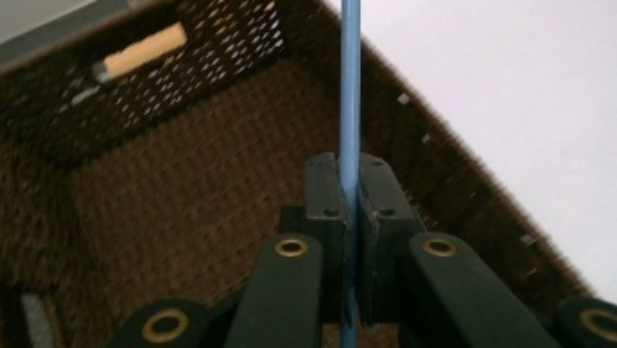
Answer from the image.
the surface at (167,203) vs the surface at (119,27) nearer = The surface at (119,27)
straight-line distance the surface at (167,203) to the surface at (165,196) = 0.7cm
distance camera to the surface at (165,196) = 34.7cm
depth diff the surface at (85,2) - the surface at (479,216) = 111.7cm
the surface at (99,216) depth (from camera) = 34.5cm
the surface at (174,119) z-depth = 38.3cm
